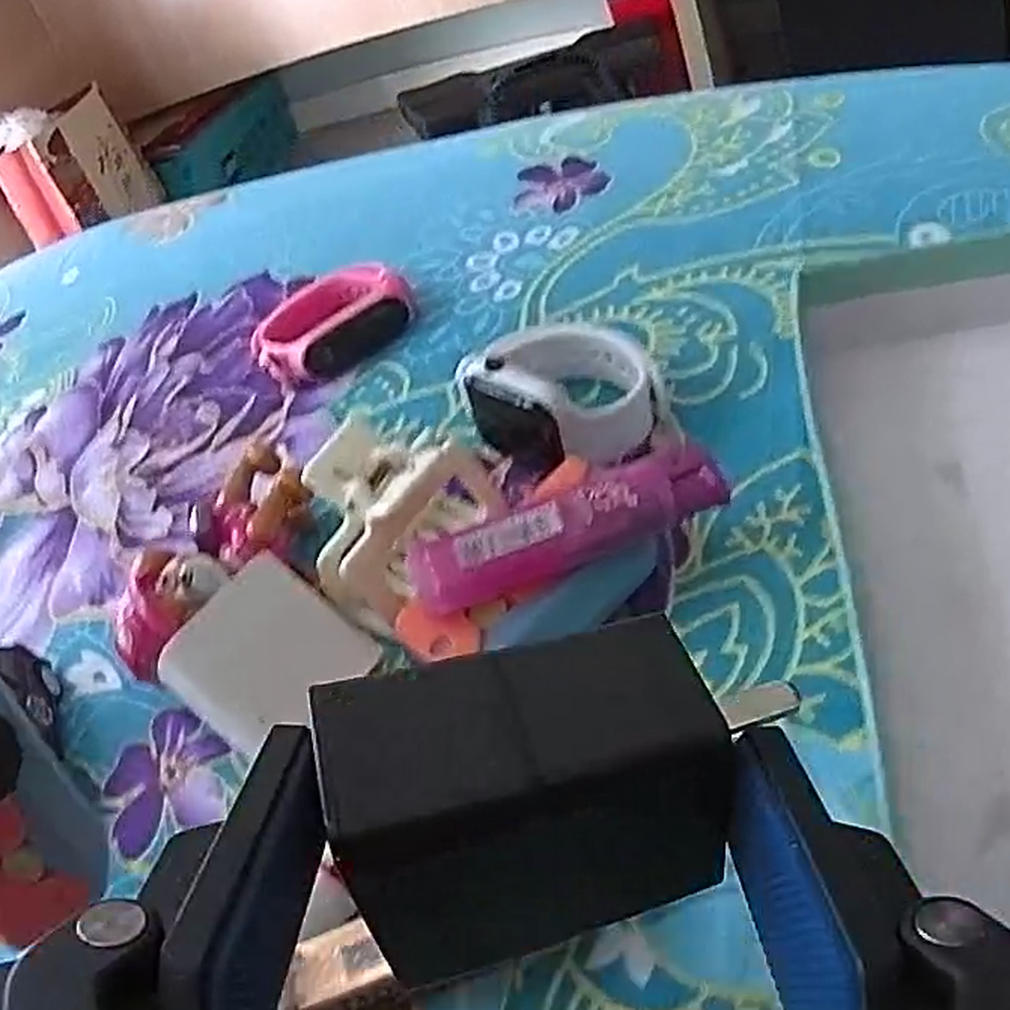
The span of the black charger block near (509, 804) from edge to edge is 0.051 meters.
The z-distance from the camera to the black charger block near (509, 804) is 0.107 meters.
